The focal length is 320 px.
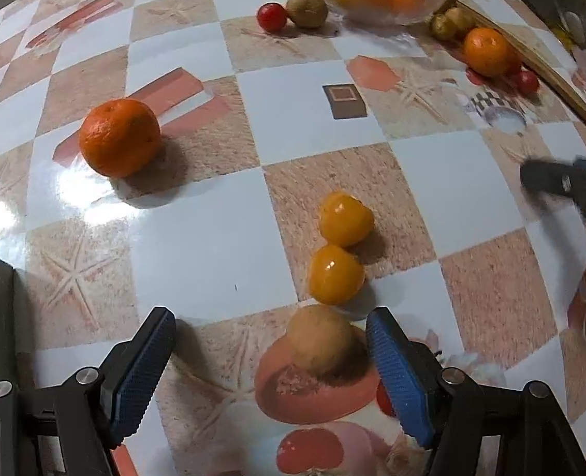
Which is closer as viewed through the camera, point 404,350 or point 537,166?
point 404,350

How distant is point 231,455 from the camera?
0.102 metres

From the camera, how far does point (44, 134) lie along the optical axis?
0.469ft

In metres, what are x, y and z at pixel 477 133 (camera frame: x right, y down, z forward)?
(0.110, -0.060, 0.159)

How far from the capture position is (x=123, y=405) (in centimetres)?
6.5

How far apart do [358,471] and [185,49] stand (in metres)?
0.242

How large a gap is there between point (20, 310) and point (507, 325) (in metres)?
0.236

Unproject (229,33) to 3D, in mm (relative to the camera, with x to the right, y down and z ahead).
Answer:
(-39, -133, 173)

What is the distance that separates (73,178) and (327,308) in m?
0.140

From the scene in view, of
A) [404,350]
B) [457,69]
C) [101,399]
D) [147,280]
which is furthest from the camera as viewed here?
[457,69]

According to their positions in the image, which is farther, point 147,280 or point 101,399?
point 147,280

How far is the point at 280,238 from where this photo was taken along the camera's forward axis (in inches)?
5.20

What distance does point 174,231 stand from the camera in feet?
0.427

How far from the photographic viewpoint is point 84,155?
0.371ft

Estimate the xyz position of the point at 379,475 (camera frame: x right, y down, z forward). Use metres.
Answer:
(0.037, 0.098, 0.102)

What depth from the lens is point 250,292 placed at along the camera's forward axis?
124mm

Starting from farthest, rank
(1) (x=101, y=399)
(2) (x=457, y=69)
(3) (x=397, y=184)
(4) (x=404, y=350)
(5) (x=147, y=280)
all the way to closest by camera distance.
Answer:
(2) (x=457, y=69)
(3) (x=397, y=184)
(5) (x=147, y=280)
(4) (x=404, y=350)
(1) (x=101, y=399)

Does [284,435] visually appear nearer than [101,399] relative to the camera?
No

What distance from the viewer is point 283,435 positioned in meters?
0.107

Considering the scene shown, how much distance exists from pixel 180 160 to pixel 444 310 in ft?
0.454

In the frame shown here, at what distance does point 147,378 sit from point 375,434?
8.9cm

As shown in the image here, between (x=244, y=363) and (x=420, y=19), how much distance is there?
0.233m

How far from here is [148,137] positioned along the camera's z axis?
12.3 centimetres
